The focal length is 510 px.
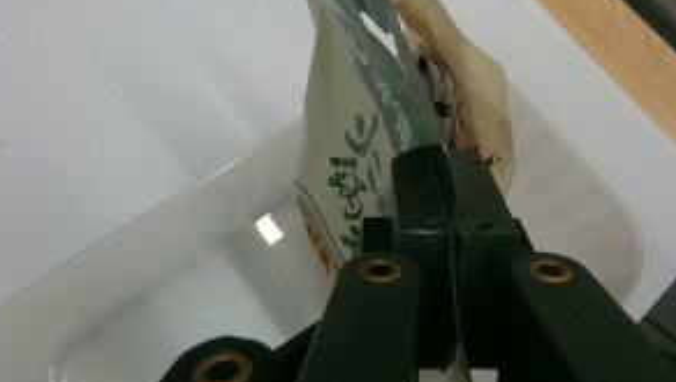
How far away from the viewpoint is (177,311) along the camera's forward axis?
253 mm

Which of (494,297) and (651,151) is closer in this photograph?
(494,297)

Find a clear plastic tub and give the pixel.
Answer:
[133, 272]

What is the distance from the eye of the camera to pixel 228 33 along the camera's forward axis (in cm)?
30.8

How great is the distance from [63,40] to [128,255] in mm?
144

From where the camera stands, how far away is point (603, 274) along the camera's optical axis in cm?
20.3

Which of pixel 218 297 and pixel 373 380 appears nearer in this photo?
pixel 373 380

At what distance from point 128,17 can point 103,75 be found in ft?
0.135

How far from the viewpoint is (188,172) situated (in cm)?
27.6

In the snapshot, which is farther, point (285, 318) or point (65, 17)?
point (65, 17)

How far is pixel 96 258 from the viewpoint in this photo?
223 mm

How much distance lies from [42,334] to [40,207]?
0.063 m

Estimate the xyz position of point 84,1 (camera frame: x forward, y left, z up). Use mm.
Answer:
(306, 149, 113)

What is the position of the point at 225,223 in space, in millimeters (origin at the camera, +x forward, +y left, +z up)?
(260, 55, -16)

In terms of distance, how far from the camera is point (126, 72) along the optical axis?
292 mm

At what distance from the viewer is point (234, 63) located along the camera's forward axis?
0.301 metres

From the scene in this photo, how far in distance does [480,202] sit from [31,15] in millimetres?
311

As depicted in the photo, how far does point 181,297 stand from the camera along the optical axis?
0.255m
